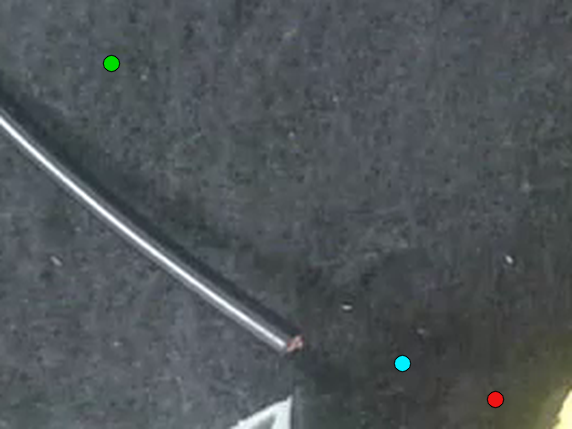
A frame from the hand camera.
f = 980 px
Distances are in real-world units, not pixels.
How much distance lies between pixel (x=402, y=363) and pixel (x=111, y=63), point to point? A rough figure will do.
They're about 6 cm apart.
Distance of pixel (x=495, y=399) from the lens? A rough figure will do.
14 cm.
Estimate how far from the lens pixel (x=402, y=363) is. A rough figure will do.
Around 14 cm.
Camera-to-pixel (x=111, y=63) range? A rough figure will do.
Looks like 15 cm.
